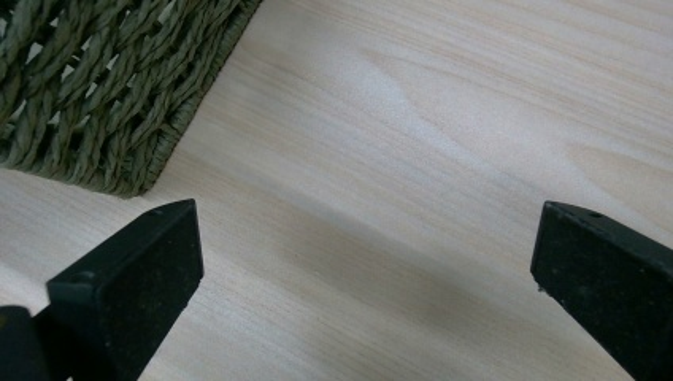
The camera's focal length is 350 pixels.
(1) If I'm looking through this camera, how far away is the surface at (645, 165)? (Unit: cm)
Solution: Roughly 12.6 centimeters.
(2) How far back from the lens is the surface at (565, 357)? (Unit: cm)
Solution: The depth is 11.8 centimeters.
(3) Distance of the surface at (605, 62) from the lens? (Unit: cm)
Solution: Close to 13.3 centimeters.
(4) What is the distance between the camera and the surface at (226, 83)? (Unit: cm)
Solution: Approximately 14.6 centimeters.
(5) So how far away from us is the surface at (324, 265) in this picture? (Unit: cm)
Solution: It's about 13.0 centimeters away.
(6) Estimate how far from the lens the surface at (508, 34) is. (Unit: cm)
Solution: 13.8 centimeters.
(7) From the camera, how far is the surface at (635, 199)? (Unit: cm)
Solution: 12.4 centimeters from the camera.
